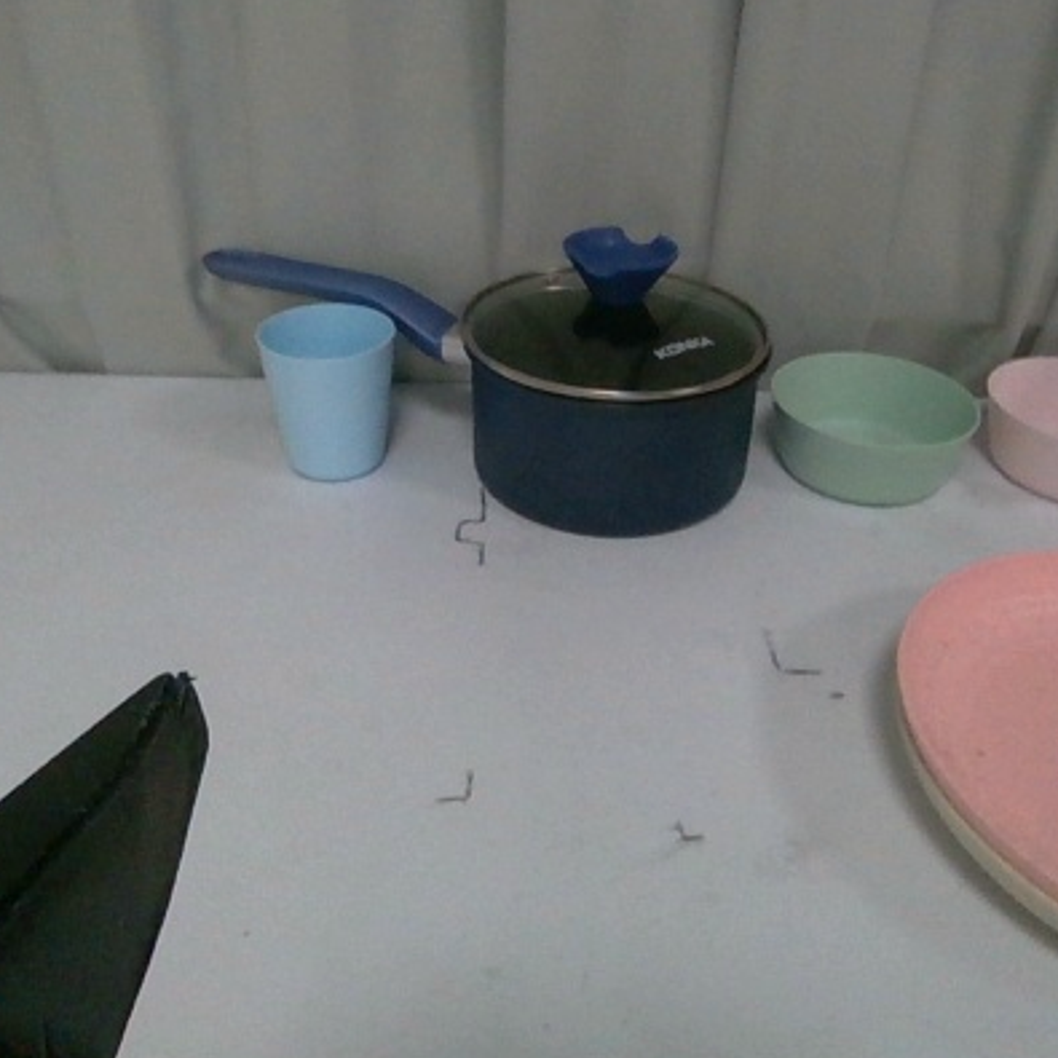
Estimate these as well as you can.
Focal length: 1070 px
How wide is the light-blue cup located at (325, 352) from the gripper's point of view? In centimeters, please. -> 6.5 cm
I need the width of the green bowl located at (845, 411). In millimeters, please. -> 114 mm
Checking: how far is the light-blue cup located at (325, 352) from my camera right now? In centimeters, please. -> 63.0 cm
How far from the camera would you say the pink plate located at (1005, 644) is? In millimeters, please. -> 479 mm
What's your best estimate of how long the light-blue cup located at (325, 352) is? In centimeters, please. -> 10.4 cm
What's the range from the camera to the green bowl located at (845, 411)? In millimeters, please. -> 685 mm
